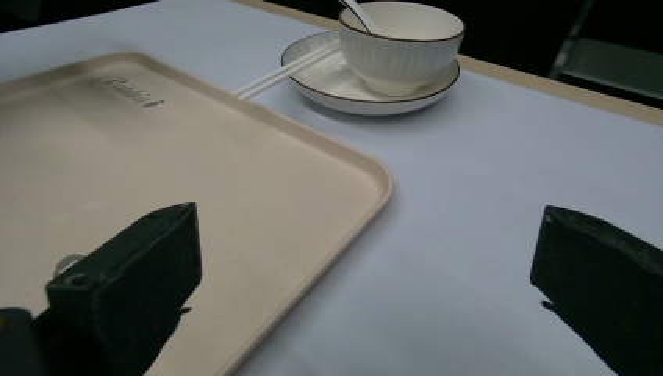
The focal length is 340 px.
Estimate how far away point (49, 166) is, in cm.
26.3
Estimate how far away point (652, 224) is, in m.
0.232
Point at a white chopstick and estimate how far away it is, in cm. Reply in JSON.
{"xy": [313, 57], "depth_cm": 34.1}
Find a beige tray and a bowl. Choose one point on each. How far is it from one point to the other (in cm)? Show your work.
Beige tray: at (130, 141), depth ≈ 28.6 cm
Bowl: at (399, 58), depth ≈ 28.6 cm
Gap in the image plane ≈ 23.8 cm
Depth gap = 28.6 − 28.6 = 0.0 cm
Total distance = √(gap in the image plane² + depth gap²) = √(23.8² + 0.0²) = 23.8 cm
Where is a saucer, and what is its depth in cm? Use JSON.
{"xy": [327, 82], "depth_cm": 35.7}
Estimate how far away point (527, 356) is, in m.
0.167
